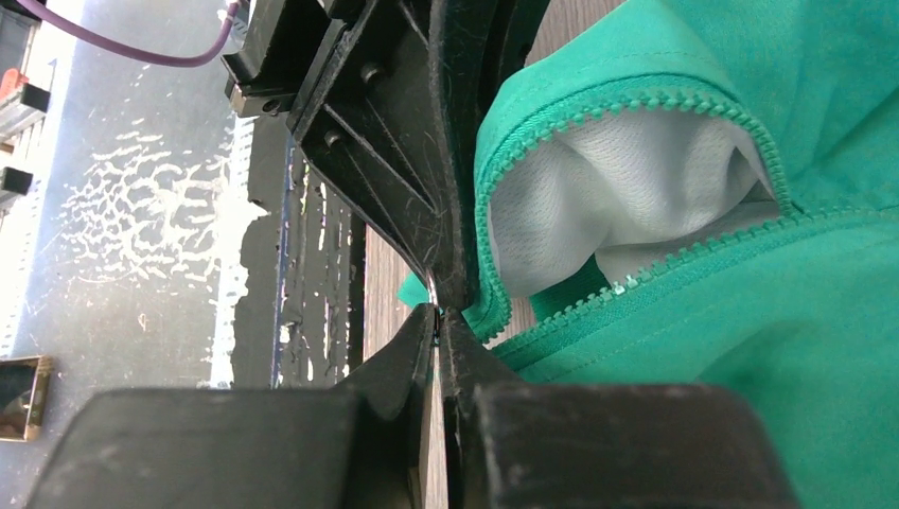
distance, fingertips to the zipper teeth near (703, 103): 9cm.
